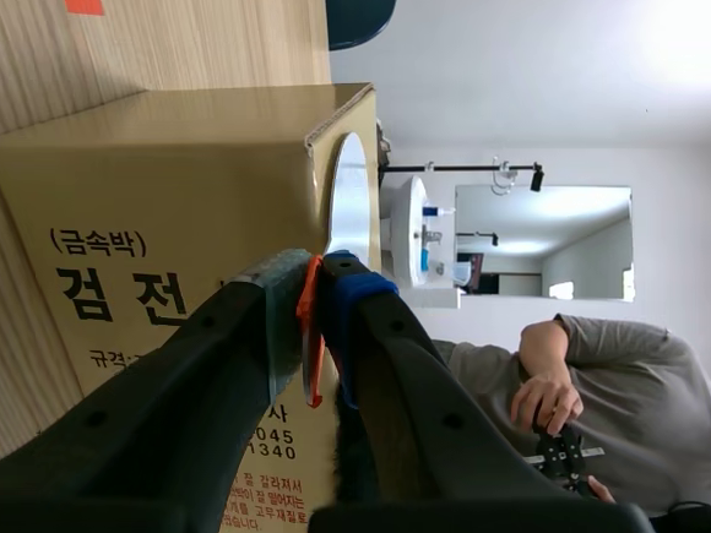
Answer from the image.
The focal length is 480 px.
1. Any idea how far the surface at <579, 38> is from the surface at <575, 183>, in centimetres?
102 cm
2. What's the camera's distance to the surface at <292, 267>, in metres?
0.11 m
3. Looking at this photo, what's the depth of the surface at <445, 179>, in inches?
102 in
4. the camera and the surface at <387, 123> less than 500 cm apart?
yep
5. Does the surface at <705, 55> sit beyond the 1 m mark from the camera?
yep
